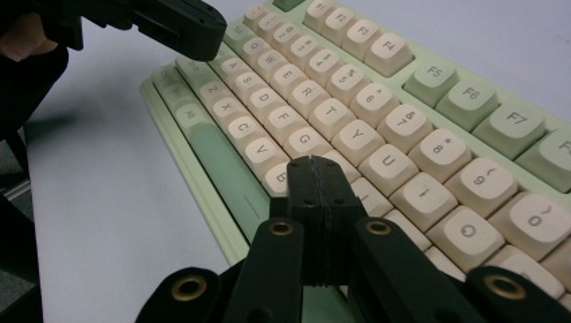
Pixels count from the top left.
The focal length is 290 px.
### For this image, determine the depth of the green space bar at pixel column 225, row 172. No need to be exact.
Roughly 5in

### How far is the point at column 135, row 222 from me, looking through this camera? No need to be exact.
Roughly 7in

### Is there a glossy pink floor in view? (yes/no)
No

